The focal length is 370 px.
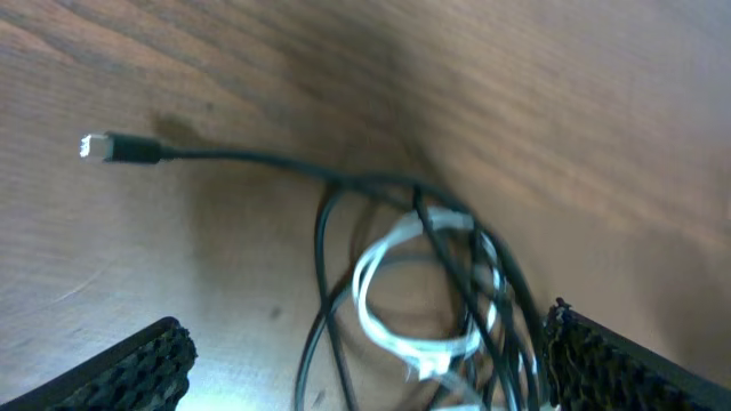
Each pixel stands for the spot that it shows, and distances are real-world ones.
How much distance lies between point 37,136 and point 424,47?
0.652ft

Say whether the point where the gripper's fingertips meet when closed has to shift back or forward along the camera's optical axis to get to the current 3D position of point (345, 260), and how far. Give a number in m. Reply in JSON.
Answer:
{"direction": "forward", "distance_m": 0.101}

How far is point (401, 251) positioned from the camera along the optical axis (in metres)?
0.21

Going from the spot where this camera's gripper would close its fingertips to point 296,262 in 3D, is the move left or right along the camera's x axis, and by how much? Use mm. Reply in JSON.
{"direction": "left", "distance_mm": 36}

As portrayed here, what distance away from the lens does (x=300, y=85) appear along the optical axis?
0.644 ft

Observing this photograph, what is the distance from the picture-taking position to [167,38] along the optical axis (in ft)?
0.58

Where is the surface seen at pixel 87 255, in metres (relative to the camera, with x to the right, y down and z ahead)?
(-0.120, 0.021, 0.157)

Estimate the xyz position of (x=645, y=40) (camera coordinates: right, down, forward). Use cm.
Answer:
(22.5, -13.4, 29.8)

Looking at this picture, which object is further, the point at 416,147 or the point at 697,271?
the point at 697,271

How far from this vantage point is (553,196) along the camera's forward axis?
24.8cm

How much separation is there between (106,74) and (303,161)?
0.314 feet

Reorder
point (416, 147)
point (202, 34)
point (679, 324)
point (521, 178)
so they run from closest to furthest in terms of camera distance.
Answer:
1. point (202, 34)
2. point (416, 147)
3. point (521, 178)
4. point (679, 324)

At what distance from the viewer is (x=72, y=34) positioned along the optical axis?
16.3 centimetres

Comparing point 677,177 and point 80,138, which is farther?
point 677,177

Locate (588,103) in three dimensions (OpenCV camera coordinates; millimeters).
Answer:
(160, -75, 268)

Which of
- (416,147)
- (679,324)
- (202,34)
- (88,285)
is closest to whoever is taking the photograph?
(88,285)

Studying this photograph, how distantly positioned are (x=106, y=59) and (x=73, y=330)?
11.9 centimetres

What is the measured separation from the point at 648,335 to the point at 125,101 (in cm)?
35.9

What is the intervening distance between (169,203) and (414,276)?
130 millimetres

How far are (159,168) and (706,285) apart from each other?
0.40 m

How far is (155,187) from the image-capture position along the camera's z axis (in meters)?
0.17

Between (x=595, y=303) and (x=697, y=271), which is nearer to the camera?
(x=595, y=303)

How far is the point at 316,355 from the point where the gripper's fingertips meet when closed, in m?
0.10

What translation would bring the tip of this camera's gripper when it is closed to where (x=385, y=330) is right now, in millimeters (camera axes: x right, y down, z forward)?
(10, 33, 105)

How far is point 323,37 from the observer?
203mm

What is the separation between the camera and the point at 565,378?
0.274 feet

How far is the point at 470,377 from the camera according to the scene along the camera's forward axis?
8.43 inches
